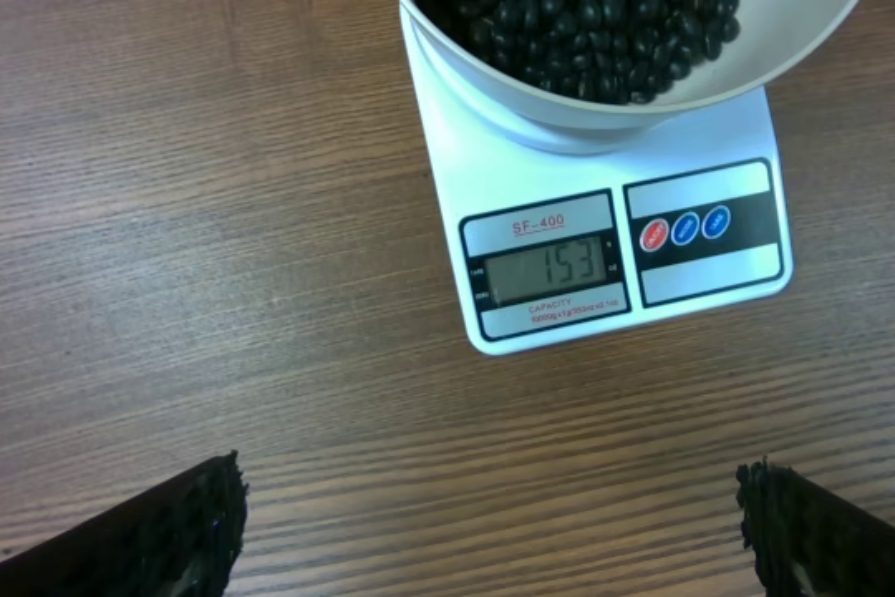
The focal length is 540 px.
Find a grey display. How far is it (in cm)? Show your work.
Position in the image: (562, 266)
Edges: (490, 283), (601, 258)
Apparent span = √((601 − 490)² + (283 − 258)²) = 114 px
Real span ≈ 5.0 cm
Distance from the camera = focal length × real span ÷ apparent span = 540 × 5.0 ÷ 114 = 23.7 cm
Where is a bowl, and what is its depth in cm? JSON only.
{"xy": [788, 25], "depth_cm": 18.0}
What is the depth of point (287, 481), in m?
0.25
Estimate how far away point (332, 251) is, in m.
0.25
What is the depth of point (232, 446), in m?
0.25
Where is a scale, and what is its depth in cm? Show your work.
Position in the image: (625, 237)
Edges: (436, 185), (769, 114)
Apparent span = √((769 − 436)² + (185 − 114)²) = 340 px
Real span ≈ 15.0 cm
Distance from the camera = focal length × real span ÷ apparent span = 540 × 15.0 ÷ 340 = 23.8 cm
